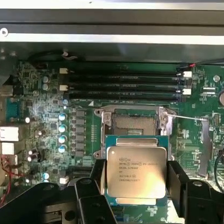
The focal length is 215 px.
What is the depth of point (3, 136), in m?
0.255
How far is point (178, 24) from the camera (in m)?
0.119
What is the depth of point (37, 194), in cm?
9.5
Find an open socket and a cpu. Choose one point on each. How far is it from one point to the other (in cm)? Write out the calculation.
Open socket: pixel (133, 122), depth ≈ 26.9 cm
Cpu: pixel (136, 173), depth ≈ 14.0 cm
Difference in the image plane ≈ 2.4 cm
Depth difference = 26.9 - 14.0 = 12.9 cm
Distance = sqrt(difference in the image plane^2 + depth difference^2) = sqrt(2.4^2 + 12.9^2) = 13.1 cm
